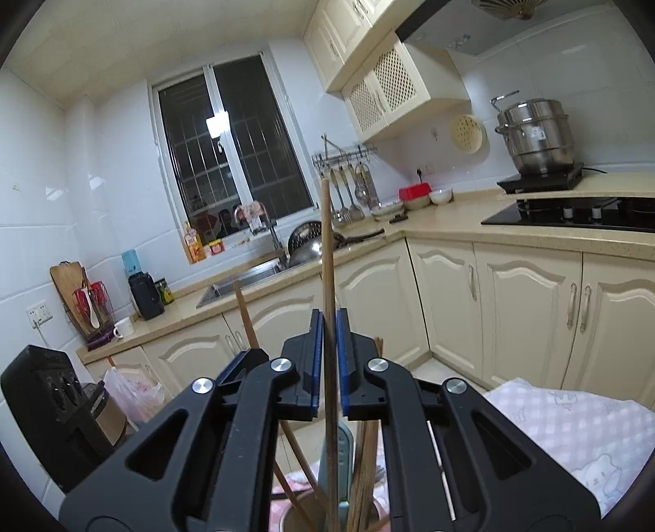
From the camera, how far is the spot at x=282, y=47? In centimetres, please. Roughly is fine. 139 cm.
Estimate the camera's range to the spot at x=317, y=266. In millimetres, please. 1017 mm.
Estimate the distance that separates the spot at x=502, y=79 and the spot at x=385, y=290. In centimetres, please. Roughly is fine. 119 cm.
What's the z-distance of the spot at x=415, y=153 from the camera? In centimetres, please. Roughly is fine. 161 cm.
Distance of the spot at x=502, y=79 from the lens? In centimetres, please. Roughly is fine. 76 cm.
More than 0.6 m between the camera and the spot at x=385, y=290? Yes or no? Yes.
